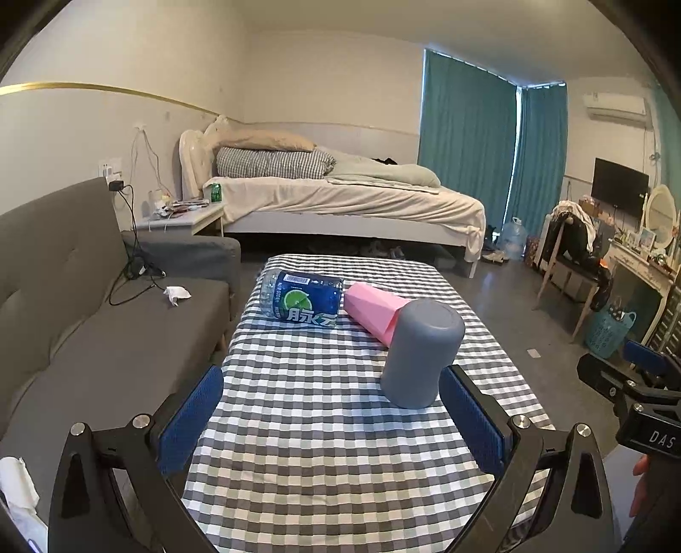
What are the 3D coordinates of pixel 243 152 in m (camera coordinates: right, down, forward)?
(-0.632, -0.987, 1.611)

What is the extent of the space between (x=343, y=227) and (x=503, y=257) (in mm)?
1831

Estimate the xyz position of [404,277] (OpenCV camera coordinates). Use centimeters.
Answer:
(15.5, -3.0, 54.6)

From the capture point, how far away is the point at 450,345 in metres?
0.215

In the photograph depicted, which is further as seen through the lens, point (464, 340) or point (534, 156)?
point (534, 156)

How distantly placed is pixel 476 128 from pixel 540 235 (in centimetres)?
164.4

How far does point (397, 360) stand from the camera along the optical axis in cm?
24.2

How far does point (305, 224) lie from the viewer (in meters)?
1.624

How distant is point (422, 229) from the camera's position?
65.25 inches

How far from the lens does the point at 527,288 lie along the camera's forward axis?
5.929 feet

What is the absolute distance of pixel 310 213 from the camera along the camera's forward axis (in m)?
1.593

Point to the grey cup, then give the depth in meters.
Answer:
(422,353), 0.221 meters

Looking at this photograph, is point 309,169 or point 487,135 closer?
point 309,169

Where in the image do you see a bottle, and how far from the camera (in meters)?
(304, 300), 0.346 meters

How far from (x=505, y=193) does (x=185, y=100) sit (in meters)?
3.955

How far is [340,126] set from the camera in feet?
8.618

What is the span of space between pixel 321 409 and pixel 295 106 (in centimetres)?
320.6

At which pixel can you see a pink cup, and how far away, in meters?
[375, 311], 0.337 meters

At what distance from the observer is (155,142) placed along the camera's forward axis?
1.065m

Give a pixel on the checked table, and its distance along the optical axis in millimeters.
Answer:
[324,447], 207 millimeters
